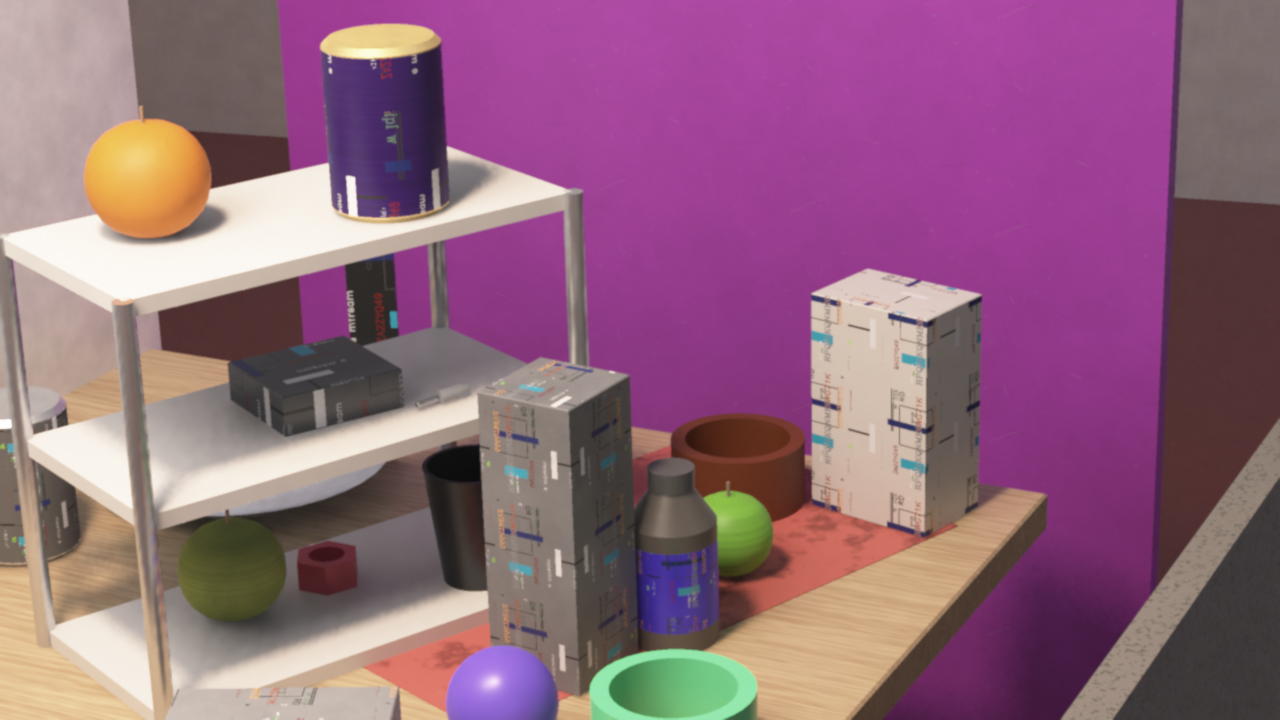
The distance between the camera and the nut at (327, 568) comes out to one hundred seventy-four centimetres.
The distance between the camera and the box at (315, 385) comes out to one hundred sixty-six centimetres.
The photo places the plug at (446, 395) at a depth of one hundred seventy centimetres.
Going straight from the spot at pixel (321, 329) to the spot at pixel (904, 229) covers sixty-one centimetres.
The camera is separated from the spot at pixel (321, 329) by two hundred forty-seven centimetres.
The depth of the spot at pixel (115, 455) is one hundred sixty-three centimetres.
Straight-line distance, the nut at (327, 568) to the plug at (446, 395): fifteen centimetres.
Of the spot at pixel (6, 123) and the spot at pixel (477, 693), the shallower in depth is the spot at pixel (477, 693).
